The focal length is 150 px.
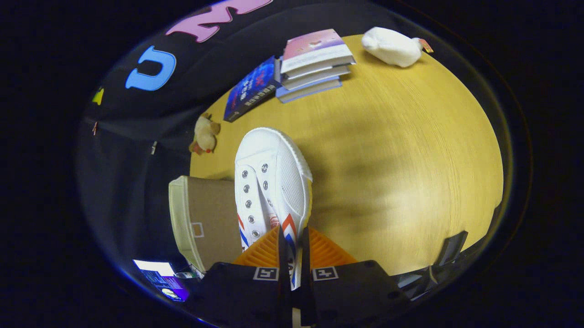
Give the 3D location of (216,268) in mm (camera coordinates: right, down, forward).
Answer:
(-45, 64, 57)

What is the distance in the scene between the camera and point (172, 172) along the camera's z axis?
0.86 meters

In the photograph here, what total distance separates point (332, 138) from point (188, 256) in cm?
58.9

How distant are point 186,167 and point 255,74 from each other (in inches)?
39.32

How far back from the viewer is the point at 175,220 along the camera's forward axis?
355 mm

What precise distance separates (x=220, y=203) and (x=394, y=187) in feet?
1.23

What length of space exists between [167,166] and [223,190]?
3.067ft

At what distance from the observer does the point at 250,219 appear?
0.466 ft

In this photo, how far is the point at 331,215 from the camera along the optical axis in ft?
0.86

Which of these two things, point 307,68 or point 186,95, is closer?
point 307,68

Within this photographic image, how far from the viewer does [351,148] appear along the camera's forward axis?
0.26m

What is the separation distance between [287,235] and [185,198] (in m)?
0.26

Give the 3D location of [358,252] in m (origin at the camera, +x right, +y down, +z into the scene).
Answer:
(0.114, 0.175, 0.218)

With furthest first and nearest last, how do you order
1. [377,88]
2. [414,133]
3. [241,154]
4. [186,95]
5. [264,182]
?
1. [186,95]
2. [377,88]
3. [414,133]
4. [241,154]
5. [264,182]

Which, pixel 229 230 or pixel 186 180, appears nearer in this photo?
pixel 186 180

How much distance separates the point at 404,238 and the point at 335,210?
0.15 m

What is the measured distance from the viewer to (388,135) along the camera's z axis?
8.76 inches

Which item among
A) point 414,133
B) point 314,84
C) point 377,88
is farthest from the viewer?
point 314,84

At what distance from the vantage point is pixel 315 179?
0.955 ft

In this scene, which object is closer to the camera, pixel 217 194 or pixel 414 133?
pixel 414 133

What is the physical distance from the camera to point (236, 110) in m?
0.42

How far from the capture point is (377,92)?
237mm

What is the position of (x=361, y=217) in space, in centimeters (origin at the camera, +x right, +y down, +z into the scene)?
(11.3, 9.5, 23.1)
